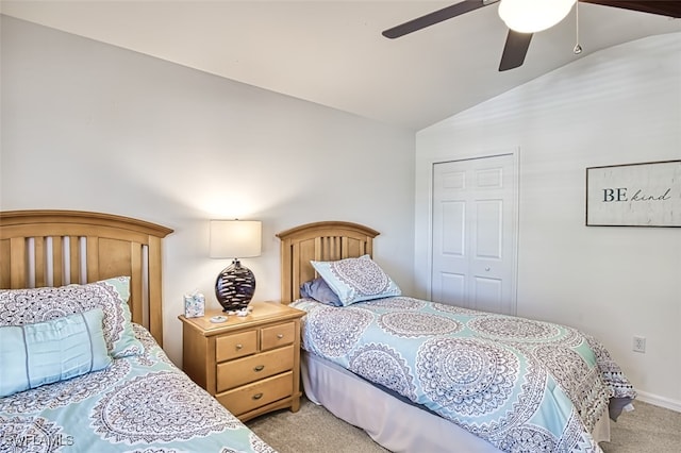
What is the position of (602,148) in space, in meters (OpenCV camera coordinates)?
(2.13, -0.64, 3.05)

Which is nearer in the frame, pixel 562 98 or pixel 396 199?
pixel 562 98

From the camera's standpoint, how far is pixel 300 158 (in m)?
3.22

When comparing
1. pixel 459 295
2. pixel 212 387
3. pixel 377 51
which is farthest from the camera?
pixel 459 295

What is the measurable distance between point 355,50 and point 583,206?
7.47 feet

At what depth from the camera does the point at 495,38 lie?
2658mm

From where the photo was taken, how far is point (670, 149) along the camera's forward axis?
277 cm

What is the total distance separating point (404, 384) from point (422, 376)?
0.13 metres

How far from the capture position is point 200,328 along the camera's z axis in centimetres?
227

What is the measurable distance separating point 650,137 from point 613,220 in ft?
2.19

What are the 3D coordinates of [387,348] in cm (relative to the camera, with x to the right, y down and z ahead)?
(28, 72, 221)

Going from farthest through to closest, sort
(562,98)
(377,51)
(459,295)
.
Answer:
(459,295), (562,98), (377,51)

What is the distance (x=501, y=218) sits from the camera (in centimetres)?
365

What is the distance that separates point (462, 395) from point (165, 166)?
222 cm

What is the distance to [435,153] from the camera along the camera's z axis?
4121mm

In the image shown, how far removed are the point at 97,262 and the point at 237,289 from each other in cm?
85

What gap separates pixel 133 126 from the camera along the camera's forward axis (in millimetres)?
2332

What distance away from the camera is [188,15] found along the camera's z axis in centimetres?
205

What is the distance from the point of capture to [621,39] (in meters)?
2.88

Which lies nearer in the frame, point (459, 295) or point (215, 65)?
point (215, 65)

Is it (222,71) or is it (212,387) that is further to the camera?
(222,71)

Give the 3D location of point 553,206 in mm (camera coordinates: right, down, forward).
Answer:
(1886, -174, 3318)

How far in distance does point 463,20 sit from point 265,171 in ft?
5.73
